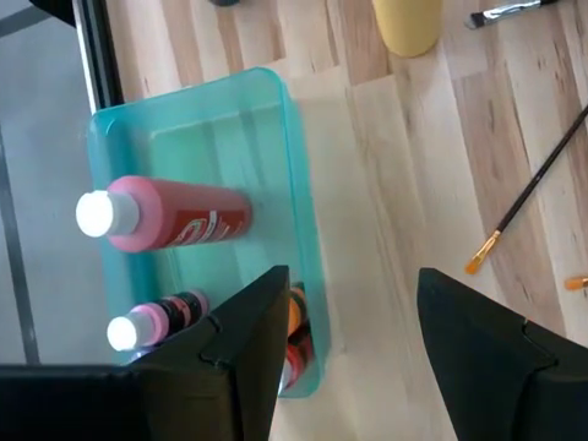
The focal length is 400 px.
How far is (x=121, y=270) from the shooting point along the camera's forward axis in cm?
37.2

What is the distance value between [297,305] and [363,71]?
8.21 inches

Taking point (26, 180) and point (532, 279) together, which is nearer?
point (532, 279)

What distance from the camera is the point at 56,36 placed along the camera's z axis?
1.562m

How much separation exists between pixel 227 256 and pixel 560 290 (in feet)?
0.948

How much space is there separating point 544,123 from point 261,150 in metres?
0.240

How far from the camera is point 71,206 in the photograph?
154.0 cm

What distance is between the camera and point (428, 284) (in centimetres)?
9.4

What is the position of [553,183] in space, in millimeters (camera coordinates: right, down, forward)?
(203, -29, 296)

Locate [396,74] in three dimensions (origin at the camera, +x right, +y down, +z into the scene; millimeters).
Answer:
(88, -126, 336)

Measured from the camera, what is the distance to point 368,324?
0.345 metres

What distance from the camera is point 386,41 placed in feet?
1.079

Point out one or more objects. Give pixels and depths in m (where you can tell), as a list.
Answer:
- red bottle [170, 216]: 0.264 m
- green tray [300, 184]

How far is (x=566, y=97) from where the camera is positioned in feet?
0.959

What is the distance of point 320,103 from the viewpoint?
0.358m

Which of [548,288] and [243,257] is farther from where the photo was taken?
[243,257]

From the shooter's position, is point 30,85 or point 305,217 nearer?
point 305,217

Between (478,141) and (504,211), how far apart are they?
0.198 feet
